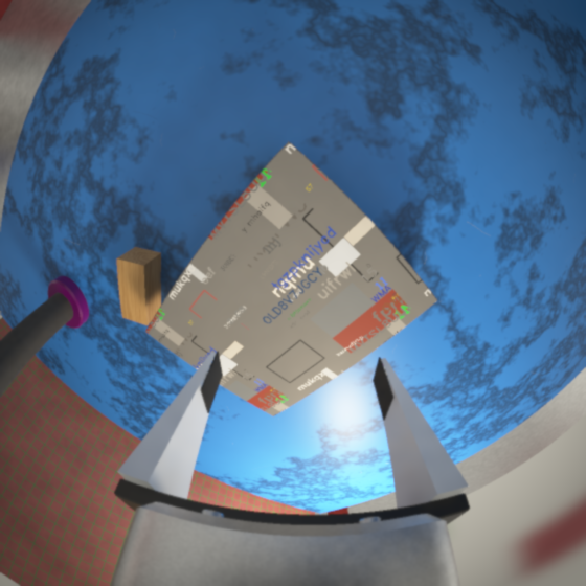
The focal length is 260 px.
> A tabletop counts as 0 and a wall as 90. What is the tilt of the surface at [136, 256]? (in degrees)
90 degrees
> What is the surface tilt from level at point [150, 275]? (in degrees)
90 degrees
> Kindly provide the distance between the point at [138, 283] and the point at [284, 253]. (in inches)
6.8 inches
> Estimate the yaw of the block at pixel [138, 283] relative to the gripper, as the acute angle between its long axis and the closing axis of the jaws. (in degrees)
77 degrees
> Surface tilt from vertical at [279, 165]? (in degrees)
90 degrees
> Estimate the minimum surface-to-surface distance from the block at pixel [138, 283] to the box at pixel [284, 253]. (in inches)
0.5 inches
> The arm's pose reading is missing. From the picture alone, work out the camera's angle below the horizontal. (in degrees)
62 degrees
